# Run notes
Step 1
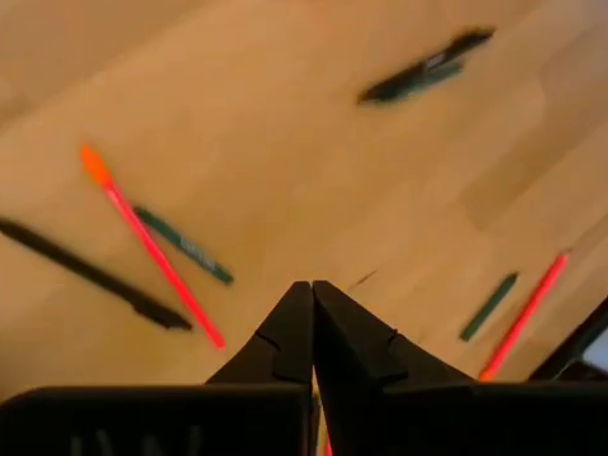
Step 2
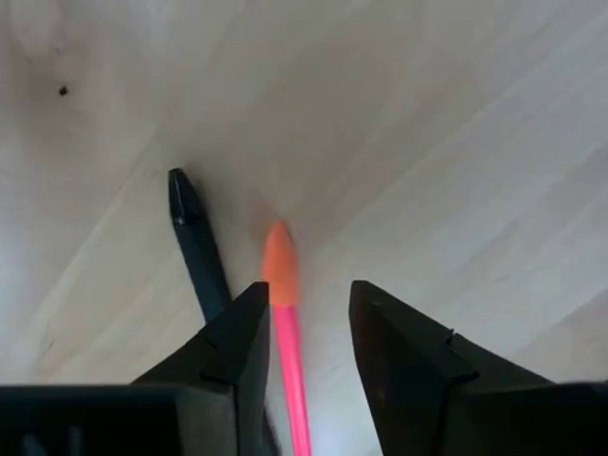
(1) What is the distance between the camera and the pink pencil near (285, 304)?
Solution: It's roughly 13.2 cm from the lens.
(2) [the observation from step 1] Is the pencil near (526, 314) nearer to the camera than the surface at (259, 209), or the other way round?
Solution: The surface at (259, 209), I think.
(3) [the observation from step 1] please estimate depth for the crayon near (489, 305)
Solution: It's about 42.5 cm away.
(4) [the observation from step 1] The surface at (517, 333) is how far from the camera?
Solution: About 44.2 cm from the camera.
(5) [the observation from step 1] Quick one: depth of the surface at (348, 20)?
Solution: Maybe 31.7 cm.
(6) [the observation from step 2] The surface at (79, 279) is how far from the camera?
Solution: Approximately 12.2 cm.
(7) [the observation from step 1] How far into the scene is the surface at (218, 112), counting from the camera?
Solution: Looks like 28.6 cm.
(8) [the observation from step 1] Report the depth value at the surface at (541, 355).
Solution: It's about 47.2 cm away.
